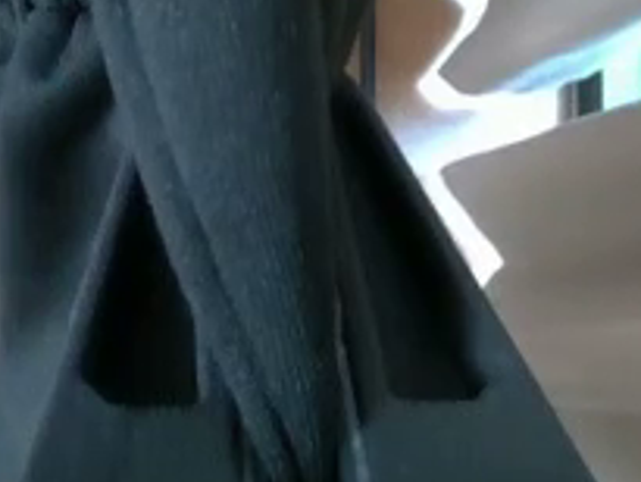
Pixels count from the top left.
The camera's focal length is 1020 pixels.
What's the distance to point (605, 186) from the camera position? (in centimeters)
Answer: approx. 103.5 cm
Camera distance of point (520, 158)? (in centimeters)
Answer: approx. 113.8 cm
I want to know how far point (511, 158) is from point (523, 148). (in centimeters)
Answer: approx. 3.9 cm
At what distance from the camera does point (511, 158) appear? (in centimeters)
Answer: approx. 115.7 cm
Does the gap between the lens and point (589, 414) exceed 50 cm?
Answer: yes
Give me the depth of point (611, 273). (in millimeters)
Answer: approx. 1033 mm
